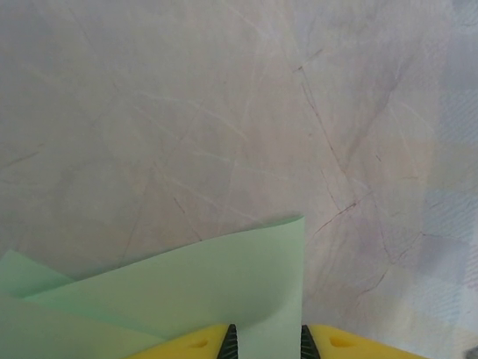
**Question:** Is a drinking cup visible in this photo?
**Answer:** No, there is no cup.

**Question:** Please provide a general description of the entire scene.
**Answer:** The photo looks down on a pale, scuffed surface marked with thin, dark, crack-like lines, with a faint checked pattern along the right side. A folded, pale green sheet lies across the lower left. Two yellow gripper fingers with dark tips reach in from the bottom edge.

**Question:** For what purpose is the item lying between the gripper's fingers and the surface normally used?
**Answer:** It appears to be paper, which is normally used for writing, drawing or crafts.

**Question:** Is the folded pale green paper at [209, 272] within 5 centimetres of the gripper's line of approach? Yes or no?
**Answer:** Yes

